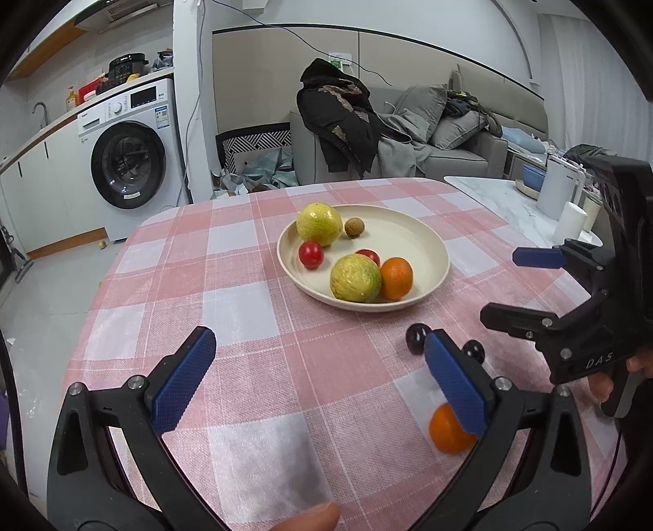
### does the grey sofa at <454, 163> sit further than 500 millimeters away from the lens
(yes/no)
yes

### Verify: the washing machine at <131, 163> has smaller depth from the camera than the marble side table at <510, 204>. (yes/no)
no

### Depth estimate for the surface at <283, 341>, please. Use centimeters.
20.6

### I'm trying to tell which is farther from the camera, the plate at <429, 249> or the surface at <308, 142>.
surface at <308, 142>

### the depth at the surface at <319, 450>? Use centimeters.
13.0

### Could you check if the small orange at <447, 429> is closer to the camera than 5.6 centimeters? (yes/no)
no

